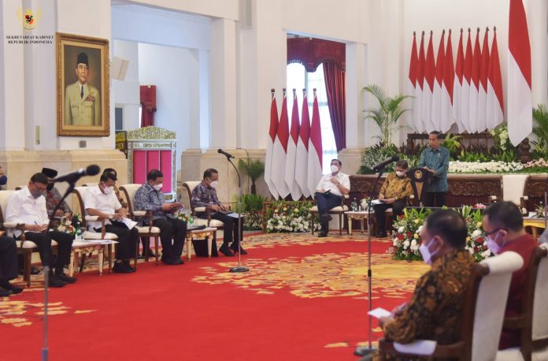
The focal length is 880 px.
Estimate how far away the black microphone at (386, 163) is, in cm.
705.1
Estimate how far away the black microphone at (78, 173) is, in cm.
524.6
